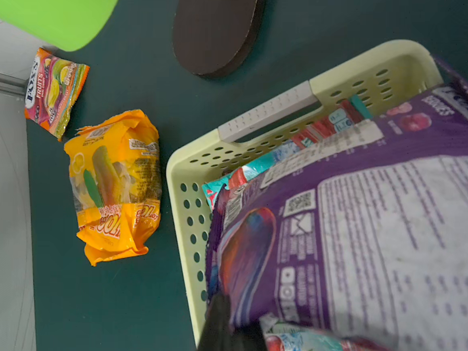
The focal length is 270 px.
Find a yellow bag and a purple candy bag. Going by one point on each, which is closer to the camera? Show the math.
Yellow bag: pixel (114, 150), depth: about 33.6 cm
Purple candy bag: pixel (410, 216), depth: about 8.5 cm
Depths: 8.5 < 33.6
Answer: purple candy bag
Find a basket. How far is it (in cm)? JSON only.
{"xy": [386, 75], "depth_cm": 17.6}
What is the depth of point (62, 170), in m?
0.510
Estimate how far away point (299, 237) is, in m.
0.093
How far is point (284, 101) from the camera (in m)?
0.197
